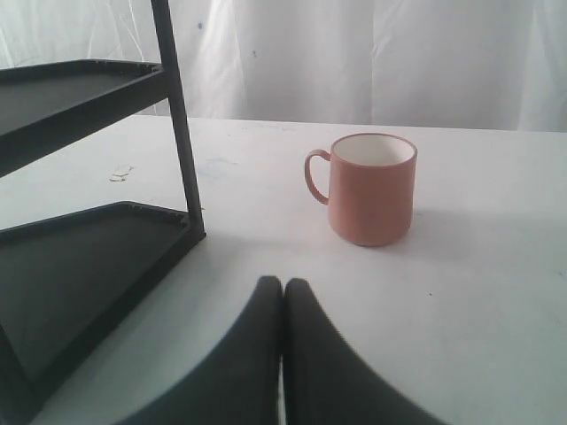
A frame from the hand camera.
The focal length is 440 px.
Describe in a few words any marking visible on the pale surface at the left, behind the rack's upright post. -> Small, thin dark squiggly marks
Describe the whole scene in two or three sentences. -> A pale, smooth surface holds a reddish-pink mug with a light interior, its handle pointing left. On the left is a black rack with two levels joined by an upright post. Whitish, slightly wrinkled material forms the backdrop, and two dark pointed gripper fingers come in from the bottom edge.
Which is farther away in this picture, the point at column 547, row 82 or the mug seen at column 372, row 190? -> point at column 547, row 82
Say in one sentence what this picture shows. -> A reddish-pink mug stands on a pale surface near a black tiered rack, with dark gripper fingers at the bottom of the view.
